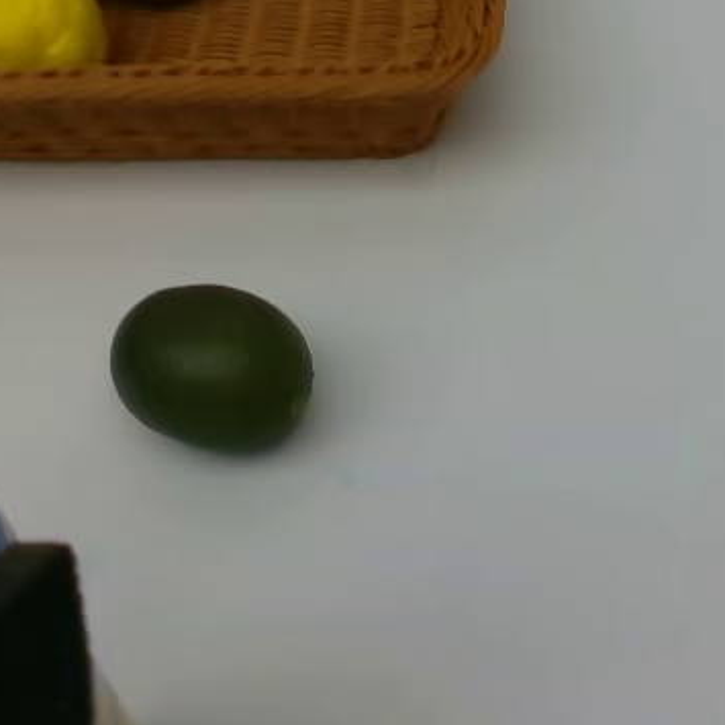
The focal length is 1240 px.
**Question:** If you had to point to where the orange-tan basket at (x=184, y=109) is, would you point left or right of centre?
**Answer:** left

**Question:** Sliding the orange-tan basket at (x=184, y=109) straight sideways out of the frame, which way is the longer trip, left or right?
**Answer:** right

